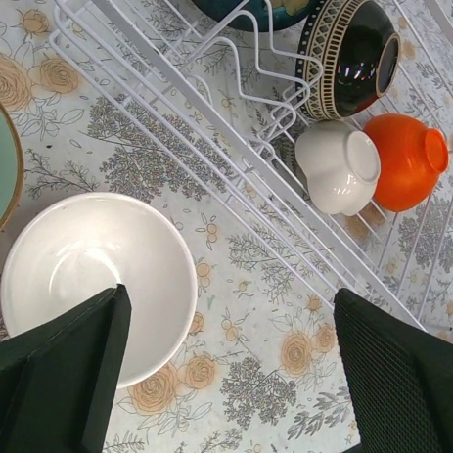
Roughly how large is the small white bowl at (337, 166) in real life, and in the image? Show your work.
True size ≈ 9.2 cm
Edge pixels: (324, 121), (357, 212)
Size in the image = √((357 − 324)² + (212 − 121)²) = 97 px
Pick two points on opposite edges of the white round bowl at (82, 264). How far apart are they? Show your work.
True size ≈ 11.7 cm
Edge pixels: (15, 240), (191, 323)
Size in the image = √((191 − 15)² + (323 − 240)²) = 195 px
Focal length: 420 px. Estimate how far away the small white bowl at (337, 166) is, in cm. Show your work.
Distance from the camera = focal length × true size / size in the image = 420 × 9.2 / 97 = 39.8 cm
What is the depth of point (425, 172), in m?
0.43
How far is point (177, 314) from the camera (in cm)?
28.2
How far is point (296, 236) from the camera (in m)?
0.42
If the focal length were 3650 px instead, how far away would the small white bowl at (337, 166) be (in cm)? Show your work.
Distance from the camera = focal length × true size / size in the image = 3650 × 9.2 / 97 = 346.2 cm
